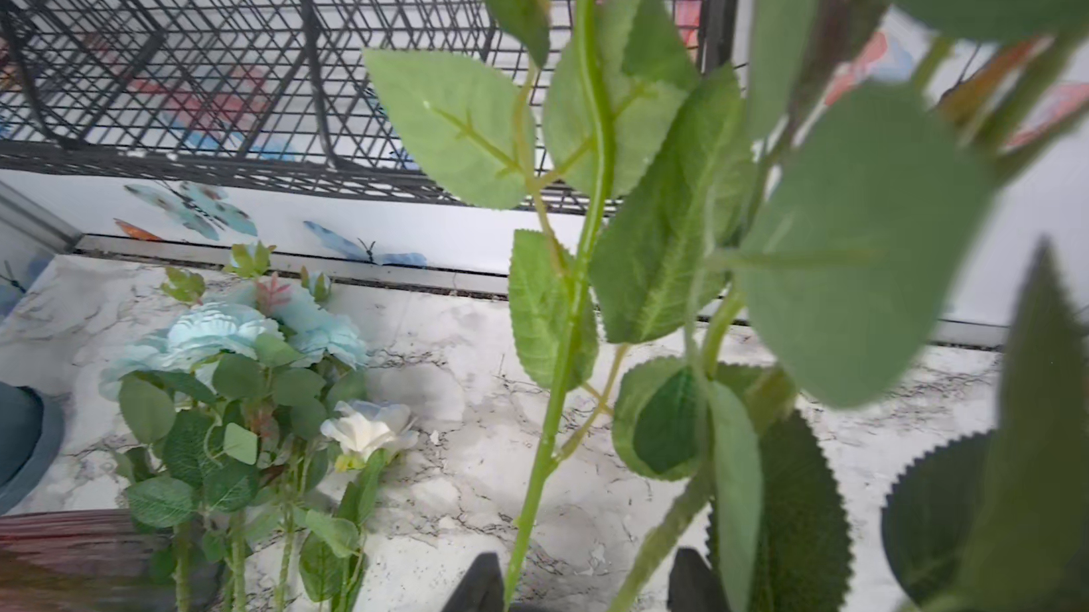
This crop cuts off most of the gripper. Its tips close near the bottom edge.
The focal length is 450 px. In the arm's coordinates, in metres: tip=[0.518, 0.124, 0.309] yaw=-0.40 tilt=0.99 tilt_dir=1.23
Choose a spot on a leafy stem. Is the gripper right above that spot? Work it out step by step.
Leafy stem: pixel (586, 28)
Spot straight below the gripper: (609, 597)
Gap right in the image: about 0.007 m (measured parallel to the ground, though from here the point appears left of the landing spot)
Gap up in the image: about 0.089 m
Image right, in the arm's axes = (cos(yaw), sin(yaw)) = (cos(-0.40), sin(-0.40)) = (0.921, -0.389)
Image up, in the arm's axes = (-sin(yaw), cos(yaw)) = (0.389, 0.921)
Move = gap right * image right + gap up * image up = 0.007 * (0.921, -0.389) + 0.089 * (0.389, 0.921) = (0.041, 0.079) m
Target = tip + move = (0.518, 0.124) + (0.041, 0.079) = (0.559, 0.203) m
Length of the move = sqrt(0.041^2 + 0.079^2) = 0.089 m
Lined up (within 0.02 m)? 0.089 >= 0.02, so no
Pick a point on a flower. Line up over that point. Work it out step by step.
Flower: pixel (374, 426)
Spot straight below the gripper: (609, 597)
Gap right in the image: about -0.193 m
Gap up in the image: about 0.114 m
Image right, in the arm's axes = (cos(yaw), sin(yaw)) = (cos(-0.40), sin(-0.40)) = (0.921, -0.389)
Image up, in the arm's axes = (-sin(yaw), cos(yaw)) = (0.389, 0.921)
Move = gap right * image right + gap up * image up = -0.193 * (0.921, -0.389) + 0.114 * (0.389, 0.921) = (-0.133, 0.180) m
Target = tip + move = (0.518, 0.124) + (-0.133, 0.180) = (0.385, 0.304) m
Length of the move = sqrt((-0.133)^2 + 0.180^2) = 0.224 m
Lined up already (within 0.02 m)? 0.224 >= 0.02, so no
